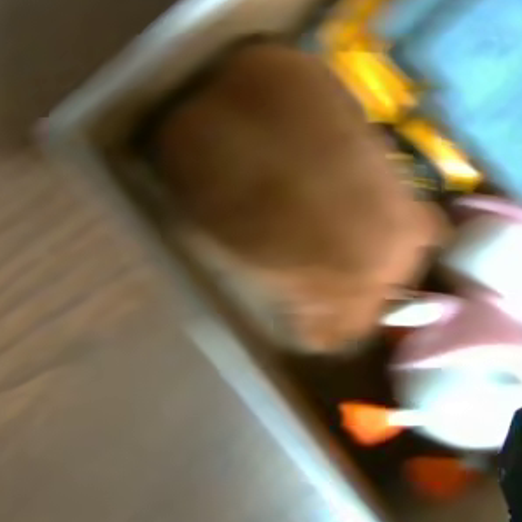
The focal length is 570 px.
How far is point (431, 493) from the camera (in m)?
0.207
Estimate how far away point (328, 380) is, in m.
0.261
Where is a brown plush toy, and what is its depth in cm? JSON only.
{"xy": [284, 183], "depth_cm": 18.0}
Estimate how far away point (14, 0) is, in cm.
26.8
